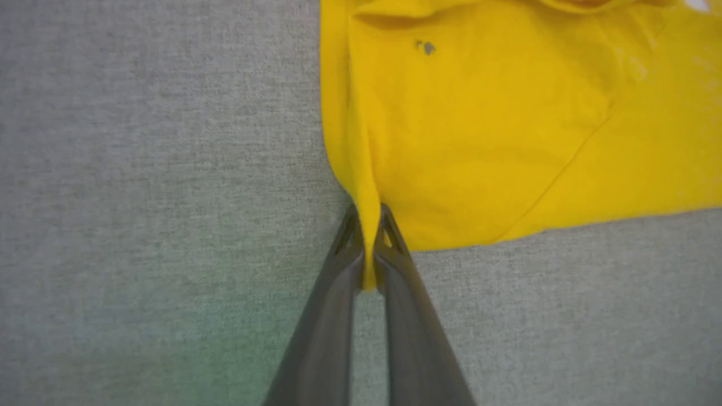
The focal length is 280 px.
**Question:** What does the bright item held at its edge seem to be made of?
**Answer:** Soft fabric

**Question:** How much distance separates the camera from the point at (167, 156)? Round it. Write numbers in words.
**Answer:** Nine centimetres.

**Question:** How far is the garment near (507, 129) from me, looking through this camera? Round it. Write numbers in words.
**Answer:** Ten centimetres.

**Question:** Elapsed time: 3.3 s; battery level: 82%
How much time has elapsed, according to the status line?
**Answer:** 3.3 s

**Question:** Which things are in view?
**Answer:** A yellow cloth, the two dark fingers of a gripper and a grey textured surface are in view.

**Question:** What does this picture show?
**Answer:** A two-fingered gripper pinches the edge of a yellow cloth lying on a grey, woven-looking surface.

